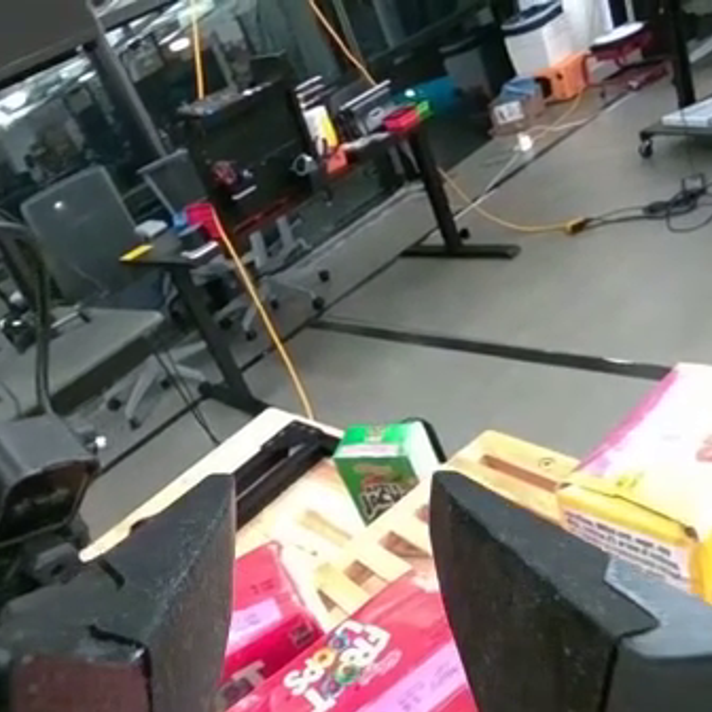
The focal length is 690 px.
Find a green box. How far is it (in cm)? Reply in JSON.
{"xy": [386, 454], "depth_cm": 55.7}
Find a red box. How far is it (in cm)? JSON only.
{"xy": [369, 700], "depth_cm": 16.6}
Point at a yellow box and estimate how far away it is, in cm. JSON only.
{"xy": [702, 490], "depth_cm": 17.5}
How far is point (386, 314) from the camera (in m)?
3.248
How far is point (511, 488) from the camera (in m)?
0.388
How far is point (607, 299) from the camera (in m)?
2.542
